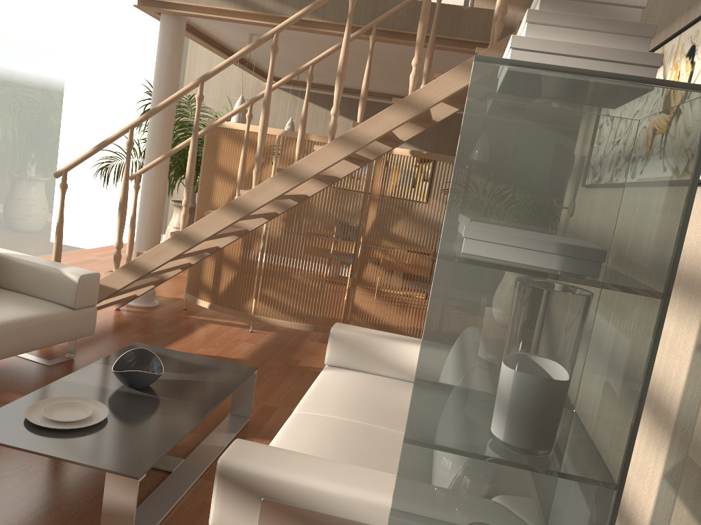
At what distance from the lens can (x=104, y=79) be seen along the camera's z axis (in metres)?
7.02

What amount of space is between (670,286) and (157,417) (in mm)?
2074

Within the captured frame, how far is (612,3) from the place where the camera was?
969mm

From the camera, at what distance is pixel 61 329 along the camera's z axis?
11.2 feet

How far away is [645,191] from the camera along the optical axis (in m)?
0.92

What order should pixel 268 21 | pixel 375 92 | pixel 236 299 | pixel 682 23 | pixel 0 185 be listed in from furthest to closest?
pixel 375 92 > pixel 0 185 > pixel 236 299 > pixel 268 21 > pixel 682 23

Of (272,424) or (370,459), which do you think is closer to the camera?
(370,459)

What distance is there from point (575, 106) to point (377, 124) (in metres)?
2.65

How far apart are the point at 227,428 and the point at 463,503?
2.28m

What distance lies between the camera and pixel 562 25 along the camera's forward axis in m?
0.97

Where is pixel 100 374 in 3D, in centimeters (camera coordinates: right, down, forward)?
(-115, 52, 279)

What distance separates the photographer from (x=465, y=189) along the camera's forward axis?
960 mm

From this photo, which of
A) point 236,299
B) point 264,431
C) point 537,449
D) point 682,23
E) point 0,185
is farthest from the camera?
point 0,185

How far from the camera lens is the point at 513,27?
4.32 meters

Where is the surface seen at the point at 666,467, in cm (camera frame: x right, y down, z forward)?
(76, 49, 146)

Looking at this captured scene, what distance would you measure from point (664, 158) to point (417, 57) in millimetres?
2716

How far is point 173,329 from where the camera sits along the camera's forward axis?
15.3 ft

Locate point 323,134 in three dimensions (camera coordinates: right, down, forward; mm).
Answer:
(-361, -1715, 8110)

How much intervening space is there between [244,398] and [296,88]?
18.7 feet

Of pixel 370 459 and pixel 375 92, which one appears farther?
pixel 375 92

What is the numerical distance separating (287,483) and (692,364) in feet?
3.44

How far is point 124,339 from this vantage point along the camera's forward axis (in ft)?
14.0

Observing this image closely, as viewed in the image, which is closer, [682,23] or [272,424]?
[682,23]
